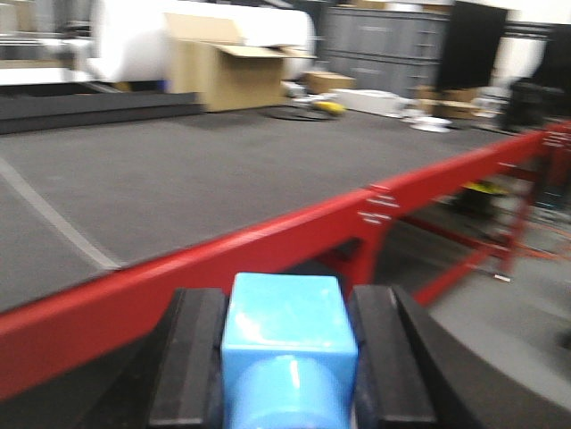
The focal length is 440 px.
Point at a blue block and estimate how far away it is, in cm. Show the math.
Position in the image: (287, 325)
Endpoints: (221, 350), (357, 350)
Size in the image = 357 − 221 = 136 px
Physical size ≈ 2.9 cm
Distance = focal length × physical size / size in the image = 440 × 2.9 / 136 = 9.4 cm
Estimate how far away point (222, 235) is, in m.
0.784
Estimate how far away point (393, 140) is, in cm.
150.7
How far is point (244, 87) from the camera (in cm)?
175.4
